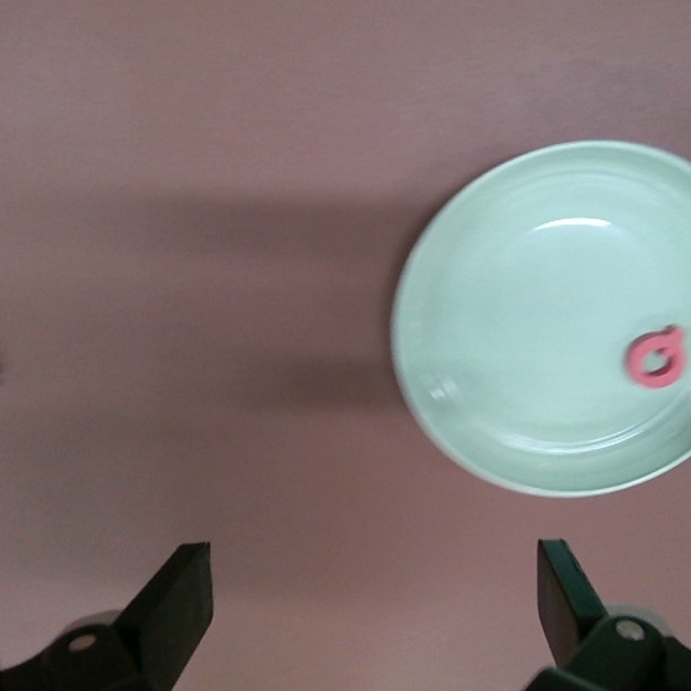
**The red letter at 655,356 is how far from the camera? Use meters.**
0.319

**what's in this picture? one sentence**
A light green plate with a small pinkish-red ring-shaped piece on it sits on a dusty pink surface, with two black gripper fingers at the bottom edge.

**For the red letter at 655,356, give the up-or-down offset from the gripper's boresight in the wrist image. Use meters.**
up 0.037

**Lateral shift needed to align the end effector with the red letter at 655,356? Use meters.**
right 0.153

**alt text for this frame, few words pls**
Pale green plate holding a small pink piece

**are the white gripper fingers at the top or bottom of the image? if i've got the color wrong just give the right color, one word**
Black

